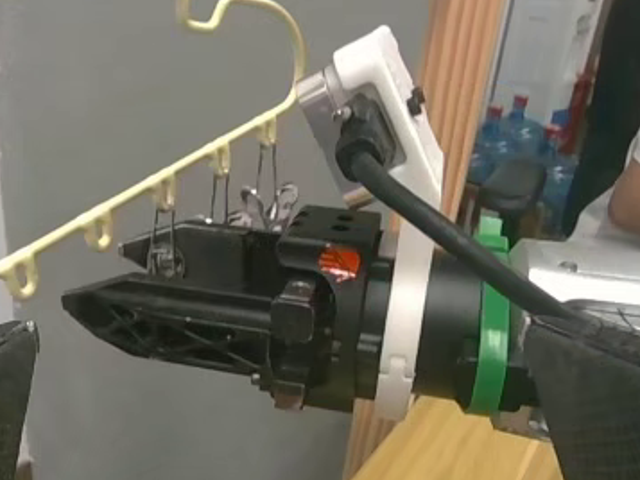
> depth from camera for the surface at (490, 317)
Maybe 0.206 m.
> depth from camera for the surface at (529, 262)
Maybe 0.214 m.
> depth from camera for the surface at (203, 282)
Maybe 0.224 m.
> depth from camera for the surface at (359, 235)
Maybe 0.210 m.
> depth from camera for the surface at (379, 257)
Maybe 0.215 m.
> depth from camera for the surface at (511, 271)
Maybe 0.174 m.
